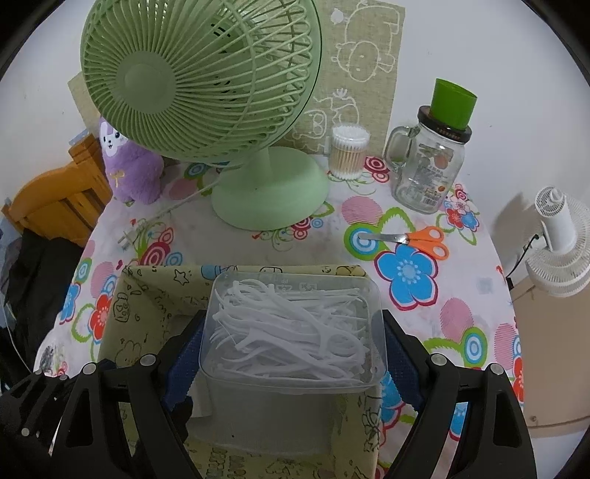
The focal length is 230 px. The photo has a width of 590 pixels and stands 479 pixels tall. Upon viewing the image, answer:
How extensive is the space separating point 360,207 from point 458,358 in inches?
9.25

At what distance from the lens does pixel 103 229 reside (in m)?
0.316

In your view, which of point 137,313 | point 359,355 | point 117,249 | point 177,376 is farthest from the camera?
point 117,249

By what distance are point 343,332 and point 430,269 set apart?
0.672ft

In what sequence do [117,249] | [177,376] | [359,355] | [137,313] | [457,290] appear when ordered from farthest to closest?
[117,249]
[457,290]
[137,313]
[359,355]
[177,376]

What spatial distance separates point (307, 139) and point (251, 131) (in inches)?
9.39

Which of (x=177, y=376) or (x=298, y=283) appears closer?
(x=177, y=376)

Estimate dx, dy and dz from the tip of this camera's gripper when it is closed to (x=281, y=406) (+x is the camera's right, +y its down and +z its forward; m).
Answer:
(-0.012, 0.104, 0.042)

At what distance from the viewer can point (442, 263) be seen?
9.74 inches

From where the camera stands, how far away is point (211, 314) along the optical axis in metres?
0.105

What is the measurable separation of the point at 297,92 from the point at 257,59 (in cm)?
3.9

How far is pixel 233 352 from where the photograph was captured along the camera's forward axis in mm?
95

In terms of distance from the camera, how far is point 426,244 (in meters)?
0.264

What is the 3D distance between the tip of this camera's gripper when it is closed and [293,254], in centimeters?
14.2

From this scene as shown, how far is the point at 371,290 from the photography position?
11.6 cm

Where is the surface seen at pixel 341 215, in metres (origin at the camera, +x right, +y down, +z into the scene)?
(0.063, -0.049, 0.295)

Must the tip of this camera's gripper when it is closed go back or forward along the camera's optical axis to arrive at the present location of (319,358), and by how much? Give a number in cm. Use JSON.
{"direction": "back", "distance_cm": 3.4}

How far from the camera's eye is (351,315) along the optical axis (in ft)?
0.349

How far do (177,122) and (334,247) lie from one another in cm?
21.2

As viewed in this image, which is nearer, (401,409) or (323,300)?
(323,300)

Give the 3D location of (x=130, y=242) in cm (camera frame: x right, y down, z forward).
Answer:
(-25.7, -1.5, 29.1)

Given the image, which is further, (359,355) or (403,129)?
(403,129)

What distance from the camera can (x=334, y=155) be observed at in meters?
0.314

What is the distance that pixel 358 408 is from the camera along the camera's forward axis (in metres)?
0.111

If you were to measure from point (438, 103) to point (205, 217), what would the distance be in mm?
337

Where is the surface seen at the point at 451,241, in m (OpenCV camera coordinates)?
(0.223, -0.015, 0.264)

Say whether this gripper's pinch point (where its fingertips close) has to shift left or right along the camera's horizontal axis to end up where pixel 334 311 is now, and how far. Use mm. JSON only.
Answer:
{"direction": "right", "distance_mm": 19}
